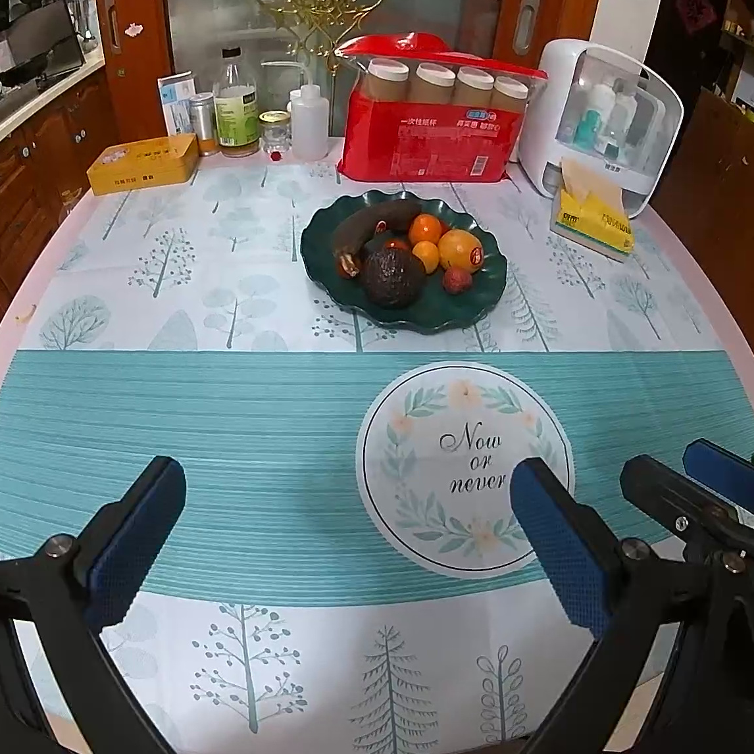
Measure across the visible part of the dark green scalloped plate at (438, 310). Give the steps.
Physical span ≈ 24.1 cm
Opposite edges: (302, 233), (504, 288)
Span in pixels = √((504 - 302)² + (288 - 233)²) = 209 px
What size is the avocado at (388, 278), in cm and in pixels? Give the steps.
Physical span ≈ 6.5 cm
Opposite edges: (360, 278), (425, 278)
Span in pixels = 425 - 360 = 65 px
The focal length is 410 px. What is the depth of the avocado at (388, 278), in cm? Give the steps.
Distance from the camera = focal length × physical span / span in pixels = 410 × 6.5 / 65 = 41.0 cm
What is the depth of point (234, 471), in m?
0.31
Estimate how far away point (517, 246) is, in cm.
51.6
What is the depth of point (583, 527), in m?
0.07
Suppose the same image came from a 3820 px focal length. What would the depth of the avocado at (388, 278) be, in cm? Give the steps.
Distance from the camera = focal length × physical span / span in pixels = 3820 × 6.5 / 65 = 382.0 cm
